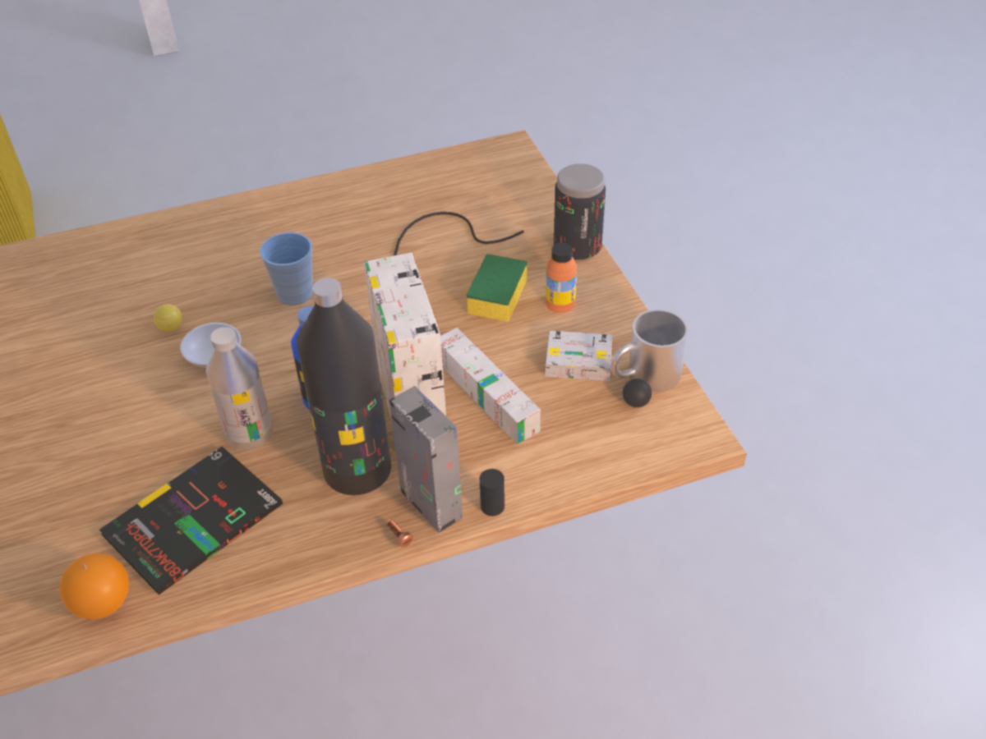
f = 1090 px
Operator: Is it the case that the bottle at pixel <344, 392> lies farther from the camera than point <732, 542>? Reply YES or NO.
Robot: NO.
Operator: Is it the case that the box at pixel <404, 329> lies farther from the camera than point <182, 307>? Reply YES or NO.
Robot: NO.
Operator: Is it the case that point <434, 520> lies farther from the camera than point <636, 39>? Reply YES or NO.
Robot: NO.
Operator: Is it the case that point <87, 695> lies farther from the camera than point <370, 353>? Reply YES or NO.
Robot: YES.
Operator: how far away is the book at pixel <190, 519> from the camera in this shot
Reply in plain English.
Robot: It's 4.4 feet away.
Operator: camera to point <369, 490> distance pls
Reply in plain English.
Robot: Somewhere near 4.5 feet.
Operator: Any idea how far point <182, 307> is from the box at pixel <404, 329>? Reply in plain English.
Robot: I'd say 1.6 feet.
